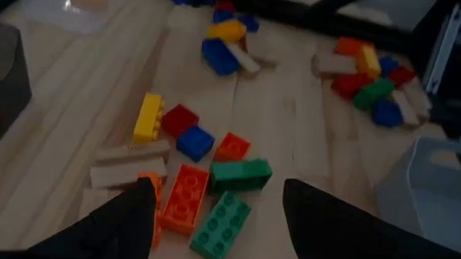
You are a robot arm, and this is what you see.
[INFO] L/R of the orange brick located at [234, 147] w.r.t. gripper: right
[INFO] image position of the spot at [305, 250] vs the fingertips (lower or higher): lower
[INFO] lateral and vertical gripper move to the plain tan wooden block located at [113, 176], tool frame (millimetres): 94 to the left / 75 down
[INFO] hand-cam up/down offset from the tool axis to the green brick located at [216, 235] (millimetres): 115 down
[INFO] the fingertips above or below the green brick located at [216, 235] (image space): above
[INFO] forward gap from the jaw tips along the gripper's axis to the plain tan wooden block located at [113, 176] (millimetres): 169
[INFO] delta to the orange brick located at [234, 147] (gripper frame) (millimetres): 32 to the right / 63 down / 219 forward
